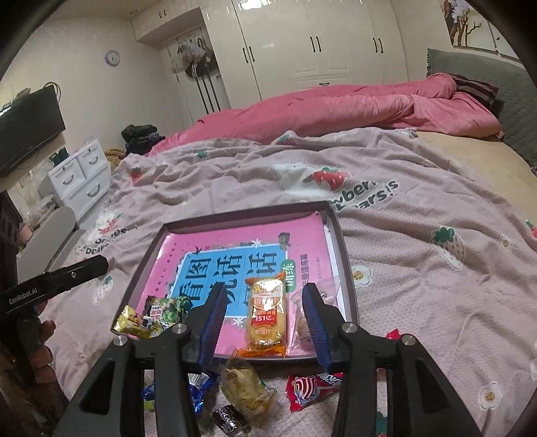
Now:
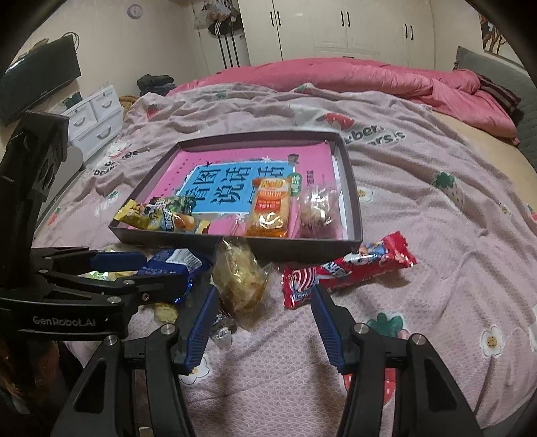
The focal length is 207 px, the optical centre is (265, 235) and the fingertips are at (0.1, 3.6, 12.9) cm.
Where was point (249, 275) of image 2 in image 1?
[255, 395]
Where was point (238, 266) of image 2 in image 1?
[244, 390]
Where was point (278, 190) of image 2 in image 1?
[272, 295]
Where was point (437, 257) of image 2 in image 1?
[437, 337]
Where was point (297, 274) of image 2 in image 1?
[299, 383]
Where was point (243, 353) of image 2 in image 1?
out of view
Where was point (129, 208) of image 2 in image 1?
[127, 318]
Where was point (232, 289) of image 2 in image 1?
[241, 405]
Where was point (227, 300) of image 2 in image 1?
[239, 411]
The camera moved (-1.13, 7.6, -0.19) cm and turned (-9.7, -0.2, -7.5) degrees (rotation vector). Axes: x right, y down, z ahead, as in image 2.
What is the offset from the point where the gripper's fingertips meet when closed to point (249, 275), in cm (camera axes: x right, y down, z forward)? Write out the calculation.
Match in image 1: (255, 395)
Lens distortion: too large to triangulate
Depth ≈ 15.5 cm
Right of the camera = (x − centre x) × depth ÷ focal length = (249 − 265) × 15.5 ÷ 207 = -1.2 cm
Down from the camera = (y − centre y) × depth ÷ focal length = (275 − 235) × 15.5 ÷ 207 = 3.0 cm
Offset = (right, down, depth) − fingertips = (-1.2, 3.0, 15.5) − (0.1, 3.6, 12.9) = (-1.3, -0.6, 2.6) cm
Is that point where the fingertips would close? no
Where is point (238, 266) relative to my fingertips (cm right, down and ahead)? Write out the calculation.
Match in image 1: (244, 390)
Lens distortion: too large to triangulate
Depth ≈ 15.8 cm
Right of the camera = (x − centre x) × depth ÷ focal length = (238 − 265) × 15.8 ÷ 207 = -2.1 cm
Down from the camera = (y − centre y) × depth ÷ focal length = (266 − 235) × 15.8 ÷ 207 = 2.4 cm
Offset = (right, down, depth) − fingertips = (-2.1, 2.4, 15.8) − (0.1, 3.6, 12.9) = (-2.2, -1.2, 2.9) cm
Is that point where the fingertips would close? no
